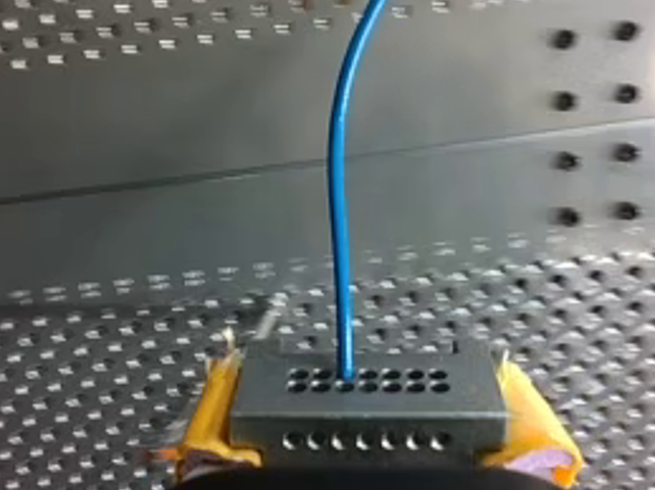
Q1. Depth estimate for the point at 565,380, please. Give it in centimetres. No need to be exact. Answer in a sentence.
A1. The point at 565,380 sits 42 centimeters from the camera.

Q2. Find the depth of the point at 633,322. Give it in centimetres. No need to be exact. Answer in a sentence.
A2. The point at 633,322 is at a depth of 41 centimeters.

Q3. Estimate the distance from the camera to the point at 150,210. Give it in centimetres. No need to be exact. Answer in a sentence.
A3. From the lens, the point at 150,210 is about 42 centimeters away.

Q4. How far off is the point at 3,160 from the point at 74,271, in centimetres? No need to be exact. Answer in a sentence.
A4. Between the point at 74,271 and the point at 3,160, the distance is 7 centimeters.

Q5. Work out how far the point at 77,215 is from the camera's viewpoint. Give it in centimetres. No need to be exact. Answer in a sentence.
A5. The point at 77,215 has a depth from the camera of 43 centimeters.

